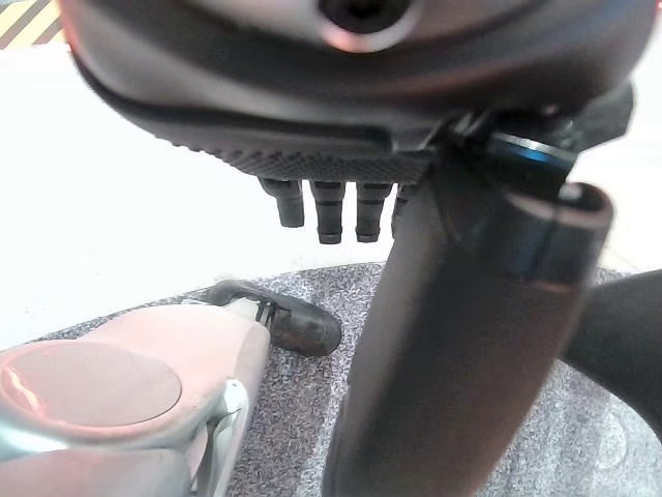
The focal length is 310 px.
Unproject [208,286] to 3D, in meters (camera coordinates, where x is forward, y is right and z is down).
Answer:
(0.448, -0.197, 0.038)

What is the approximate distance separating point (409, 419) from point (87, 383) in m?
0.148

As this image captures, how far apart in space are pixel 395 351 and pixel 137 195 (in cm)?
49.3

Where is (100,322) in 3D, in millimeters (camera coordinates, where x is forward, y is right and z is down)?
(415, -325, 83)

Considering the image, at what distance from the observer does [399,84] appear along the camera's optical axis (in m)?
0.050

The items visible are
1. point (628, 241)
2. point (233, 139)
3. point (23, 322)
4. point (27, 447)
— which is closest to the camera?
point (233, 139)

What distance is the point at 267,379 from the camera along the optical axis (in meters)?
0.441

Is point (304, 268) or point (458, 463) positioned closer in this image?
point (458, 463)

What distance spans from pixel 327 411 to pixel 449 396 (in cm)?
43.7

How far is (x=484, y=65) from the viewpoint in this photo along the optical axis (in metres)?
0.047

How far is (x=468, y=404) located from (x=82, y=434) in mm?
140

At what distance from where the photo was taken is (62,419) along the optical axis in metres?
0.117

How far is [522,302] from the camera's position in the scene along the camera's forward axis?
52mm

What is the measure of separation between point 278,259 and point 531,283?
429 millimetres

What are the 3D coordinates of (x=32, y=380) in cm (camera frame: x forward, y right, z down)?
(12.8, -13.0, 5.0)

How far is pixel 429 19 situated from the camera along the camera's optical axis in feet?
0.141

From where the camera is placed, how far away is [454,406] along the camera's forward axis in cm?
6.1

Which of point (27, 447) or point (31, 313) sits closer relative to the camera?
point (27, 447)

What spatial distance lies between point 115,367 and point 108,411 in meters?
0.030

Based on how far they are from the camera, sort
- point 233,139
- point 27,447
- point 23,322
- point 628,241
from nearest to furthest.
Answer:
point 233,139, point 27,447, point 23,322, point 628,241

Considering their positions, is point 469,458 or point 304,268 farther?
point 304,268

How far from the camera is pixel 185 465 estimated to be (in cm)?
14.2

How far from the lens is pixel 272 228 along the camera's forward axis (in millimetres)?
462
